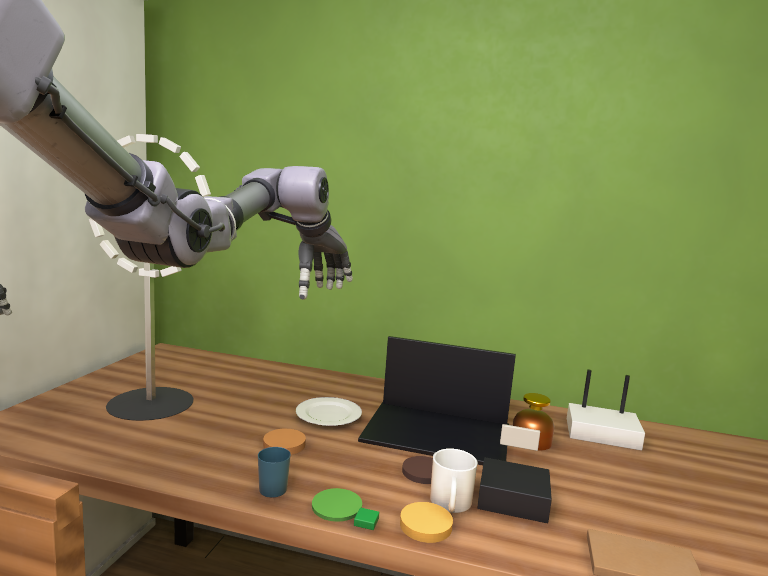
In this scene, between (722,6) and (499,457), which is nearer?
(499,457)

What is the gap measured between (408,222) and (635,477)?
990mm

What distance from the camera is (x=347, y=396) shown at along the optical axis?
1.633 meters

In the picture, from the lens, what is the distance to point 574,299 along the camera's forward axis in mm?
1730

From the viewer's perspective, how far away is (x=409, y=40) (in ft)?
5.628

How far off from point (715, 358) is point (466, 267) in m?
0.796

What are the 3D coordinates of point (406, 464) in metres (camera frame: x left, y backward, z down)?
(-0.051, -1.242, 0.400)

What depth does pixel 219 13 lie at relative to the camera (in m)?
1.853

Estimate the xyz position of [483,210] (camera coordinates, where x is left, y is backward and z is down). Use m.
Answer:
(-0.318, -1.751, -0.248)

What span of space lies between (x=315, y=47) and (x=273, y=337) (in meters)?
1.012

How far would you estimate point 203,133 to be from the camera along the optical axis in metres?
1.945

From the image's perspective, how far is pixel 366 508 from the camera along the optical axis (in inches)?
42.96

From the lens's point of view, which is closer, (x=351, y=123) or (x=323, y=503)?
(x=323, y=503)

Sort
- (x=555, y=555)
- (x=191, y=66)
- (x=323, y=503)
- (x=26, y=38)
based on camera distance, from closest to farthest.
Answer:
(x=26, y=38), (x=555, y=555), (x=323, y=503), (x=191, y=66)

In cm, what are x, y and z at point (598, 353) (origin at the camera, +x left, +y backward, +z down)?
(-68.1, -174.1, 20.8)

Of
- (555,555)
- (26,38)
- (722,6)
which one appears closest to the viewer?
(26,38)

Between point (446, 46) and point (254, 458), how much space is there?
1.311 metres

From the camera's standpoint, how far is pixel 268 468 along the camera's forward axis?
108.5cm

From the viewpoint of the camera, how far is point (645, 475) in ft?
4.257

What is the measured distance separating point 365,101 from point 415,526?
1.305m

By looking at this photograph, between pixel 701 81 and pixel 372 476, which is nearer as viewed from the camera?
pixel 372 476

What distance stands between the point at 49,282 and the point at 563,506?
1.454 meters

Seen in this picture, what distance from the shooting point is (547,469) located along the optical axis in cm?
118.4
